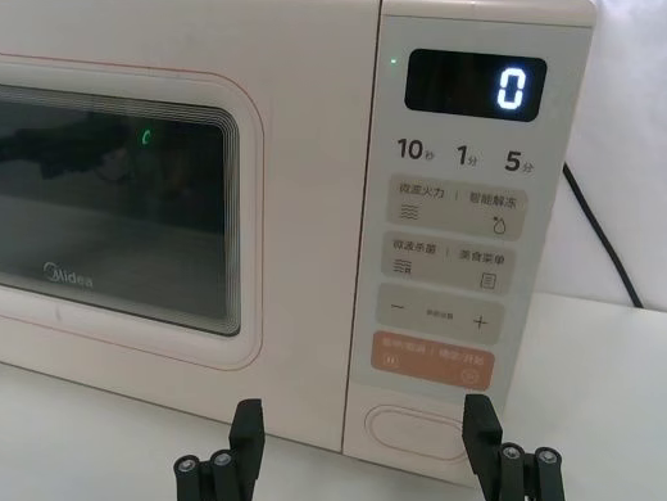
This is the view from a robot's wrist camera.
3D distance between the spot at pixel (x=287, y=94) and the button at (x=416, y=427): 7in
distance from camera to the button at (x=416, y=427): 10in
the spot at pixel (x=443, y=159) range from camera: 8in
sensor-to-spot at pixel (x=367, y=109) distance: 8in
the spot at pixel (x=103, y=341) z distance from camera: 12in
